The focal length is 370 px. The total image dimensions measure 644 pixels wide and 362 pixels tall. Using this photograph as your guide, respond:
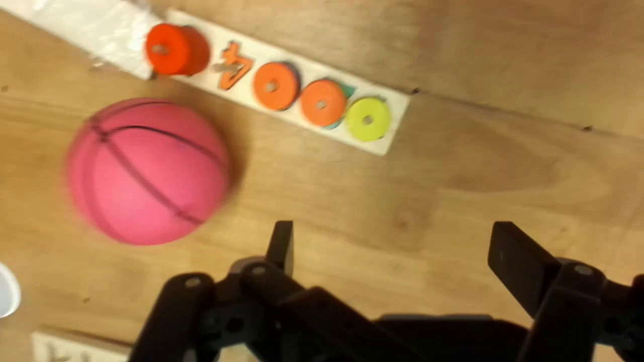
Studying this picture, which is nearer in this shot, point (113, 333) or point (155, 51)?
point (155, 51)

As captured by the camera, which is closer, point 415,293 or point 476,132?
point 476,132

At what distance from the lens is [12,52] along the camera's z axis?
13.86 inches

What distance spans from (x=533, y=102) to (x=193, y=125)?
0.277 m

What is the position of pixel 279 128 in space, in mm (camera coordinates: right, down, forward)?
(-41, -50, 341)

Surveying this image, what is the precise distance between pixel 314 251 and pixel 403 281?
0.313 feet

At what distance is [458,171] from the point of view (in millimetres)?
331

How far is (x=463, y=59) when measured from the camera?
301mm

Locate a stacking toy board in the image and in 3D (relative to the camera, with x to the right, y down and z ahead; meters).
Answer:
(309, 68), at (-0.012, -0.097, 0.310)

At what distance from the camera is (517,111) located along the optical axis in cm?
30.9

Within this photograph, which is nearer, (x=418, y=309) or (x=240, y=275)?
(x=240, y=275)

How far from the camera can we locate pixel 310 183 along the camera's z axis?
1.162 feet

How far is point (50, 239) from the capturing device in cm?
41.9

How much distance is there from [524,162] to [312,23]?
0.713 ft

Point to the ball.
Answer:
(148, 173)

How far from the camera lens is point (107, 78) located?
34.8cm

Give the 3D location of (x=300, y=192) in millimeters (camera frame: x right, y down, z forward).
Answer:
(-23, 9, 358)

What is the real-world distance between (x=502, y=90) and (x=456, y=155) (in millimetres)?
64

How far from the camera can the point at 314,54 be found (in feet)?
1.035
